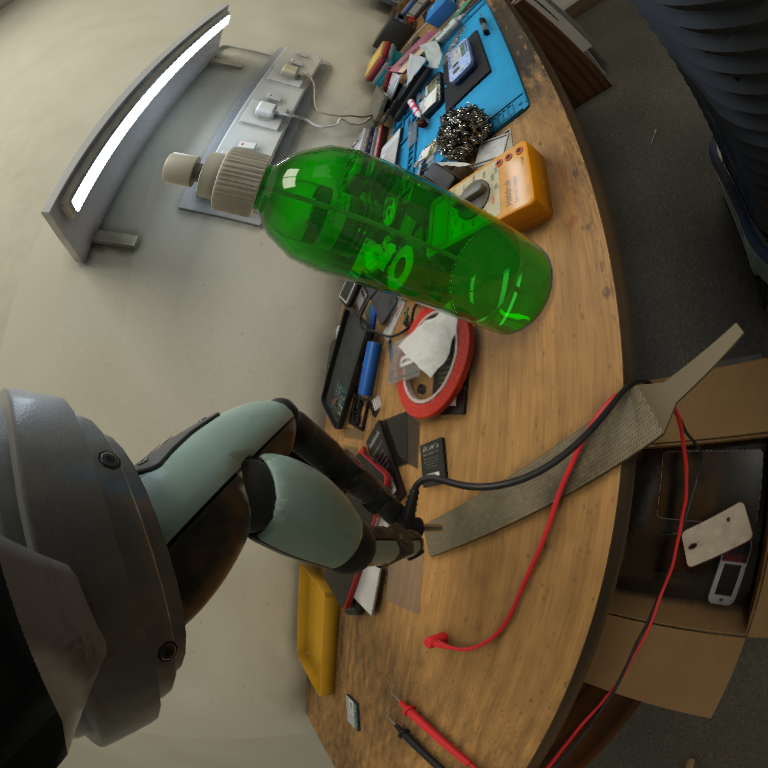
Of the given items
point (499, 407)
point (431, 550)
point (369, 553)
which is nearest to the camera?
point (369, 553)

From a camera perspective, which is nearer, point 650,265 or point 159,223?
point 159,223

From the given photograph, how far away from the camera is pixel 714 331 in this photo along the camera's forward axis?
527mm

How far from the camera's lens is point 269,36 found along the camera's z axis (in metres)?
0.535

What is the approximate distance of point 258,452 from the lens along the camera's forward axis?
0.080 meters

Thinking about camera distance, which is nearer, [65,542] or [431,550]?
[65,542]

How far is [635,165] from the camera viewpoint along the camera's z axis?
713 millimetres

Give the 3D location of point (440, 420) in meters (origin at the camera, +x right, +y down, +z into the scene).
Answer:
(0.048, 0.031, 0.277)

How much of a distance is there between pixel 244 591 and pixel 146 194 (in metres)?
0.701

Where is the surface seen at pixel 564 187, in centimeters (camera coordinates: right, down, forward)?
(12.8, -14.0, 18.4)

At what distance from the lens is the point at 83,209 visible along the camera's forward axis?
301 mm

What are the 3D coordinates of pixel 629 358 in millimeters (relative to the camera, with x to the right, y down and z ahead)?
(135, -14, 149)

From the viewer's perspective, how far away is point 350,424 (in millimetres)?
437

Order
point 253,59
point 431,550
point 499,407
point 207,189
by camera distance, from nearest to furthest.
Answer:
point 207,189 < point 499,407 < point 431,550 < point 253,59

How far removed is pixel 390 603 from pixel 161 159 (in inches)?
30.72

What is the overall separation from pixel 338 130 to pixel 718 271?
3.318ft

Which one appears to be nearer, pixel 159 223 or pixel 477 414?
pixel 477 414

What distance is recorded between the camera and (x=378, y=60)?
0.564 meters

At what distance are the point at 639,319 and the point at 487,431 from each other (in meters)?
0.850

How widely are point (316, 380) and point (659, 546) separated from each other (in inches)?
25.91

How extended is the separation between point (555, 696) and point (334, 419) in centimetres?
42.9

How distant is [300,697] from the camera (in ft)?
1.458

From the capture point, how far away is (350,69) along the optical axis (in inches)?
25.55
